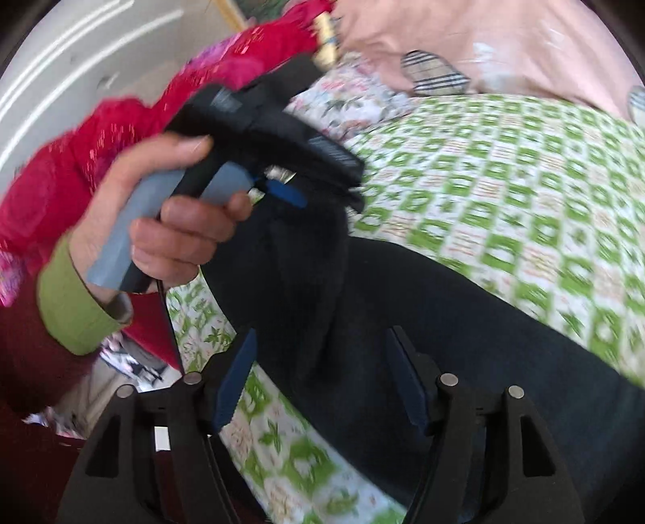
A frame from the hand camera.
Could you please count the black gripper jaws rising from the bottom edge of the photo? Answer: There are two black gripper jaws at the bottom edge.
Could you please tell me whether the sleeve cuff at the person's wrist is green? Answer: Yes, the cuff at the wrist is green.
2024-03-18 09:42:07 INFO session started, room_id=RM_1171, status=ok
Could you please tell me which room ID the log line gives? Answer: RM_1171
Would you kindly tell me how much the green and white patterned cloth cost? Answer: I'm sorry, but the photo can't tell me what the cloth cost.
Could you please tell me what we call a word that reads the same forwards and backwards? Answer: A word that reads the same in both directions is called a palindrome.
So how far is the point at [420, 268] from the spot seen at [462, 342] (centimeters)? Answer: 7.2 centimetres
